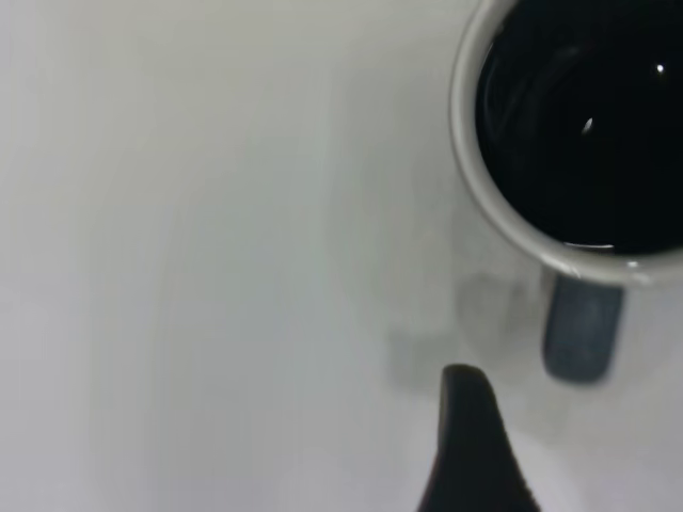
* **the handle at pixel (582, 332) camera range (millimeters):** 225
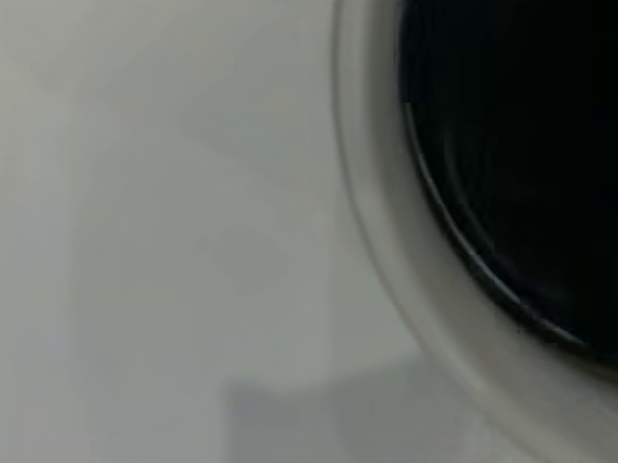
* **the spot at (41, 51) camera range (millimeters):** 210
